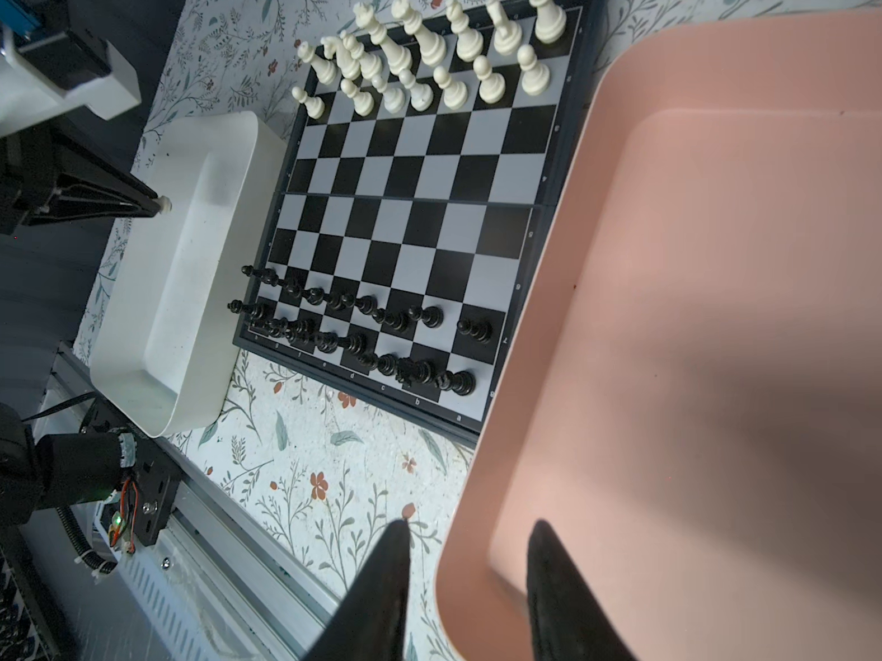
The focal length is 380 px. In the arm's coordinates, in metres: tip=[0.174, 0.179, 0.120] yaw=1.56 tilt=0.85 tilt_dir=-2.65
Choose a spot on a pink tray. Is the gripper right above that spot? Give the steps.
Pink tray: at (755, 425)
Going straight down, the gripper lands at: (570, 485)
Offset right in the image ≈ 0.079 m
Offset up in the image ≈ 0.027 m
Image right, in the arm's axes = (cos(yaw), sin(yaw)) = (cos(1.56), sin(1.56)) = (0.011, 1.000)
Image up, in the arm's axes = (-sin(yaw), cos(yaw)) = (-1.000, 0.011)
Move = offset right × image right + offset up × image up = 0.079 × (0.011, 1.000) + 0.027 × (-1.000, 0.011) = (-0.026, 0.079) m
New position = tip + move = (0.174, 0.179) + (-0.026, 0.079) = (0.148, 0.258) m
Length of the move = √((-0.026)² + 0.079²) = 0.083 m
Lined up (within 0.02 m)? 0.083 ≥ 0.02, so no
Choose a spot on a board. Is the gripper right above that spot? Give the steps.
Board: at (416, 201)
Going straight down, the gripper lands at: (570, 485)
Offset right in the image ≈ -0.082 m
Offset up in the image ≈ 0.158 m
Image right, in the arm's axes = (cos(yaw), sin(yaw)) = (cos(1.56), sin(1.56)) = (0.011, 1.000)
Image up, in the arm's axes = (-sin(yaw), cos(yaw)) = (-1.000, 0.011)
Move = offset right × image right + offset up × image up = -0.082 × (0.011, 1.000) + 0.158 × (-1.000, 0.011) = (-0.159, -0.080) m
New position = tip + move = (0.174, 0.179) + (-0.159, -0.080) = (0.015, 0.099) m
Length of the move = √((-0.159)² + (-0.080)²) = 0.178 m
Lined up (within 0.02 m)? 0.178 ≥ 0.02, so no
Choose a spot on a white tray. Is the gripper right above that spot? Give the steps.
White tray: at (162, 362)
Going straight down, the gripper lands at: (570, 485)
Offset right in the image ≈ -0.425 m
Offset up in the image ≈ 0.091 m
Image right, in the arm's axes = (cos(yaw), sin(yaw)) = (cos(1.56), sin(1.56)) = (0.011, 1.000)
Image up, in the arm's axes = (-sin(yaw), cos(yaw)) = (-1.000, 0.011)
Move = offset right × image right + offset up × image up = -0.425 × (0.011, 1.000) + 0.091 × (-1.000, 0.011) = (-0.096, -0.424) m
New position = tip + move = (0.174, 0.179) + (-0.096, -0.424) = (0.078, -0.245) m
Length of the move = √((-0.096)² + (-0.424)²) = 0.435 m
Lined up (within 0.02 m)? 0.435 ≥ 0.02, so no
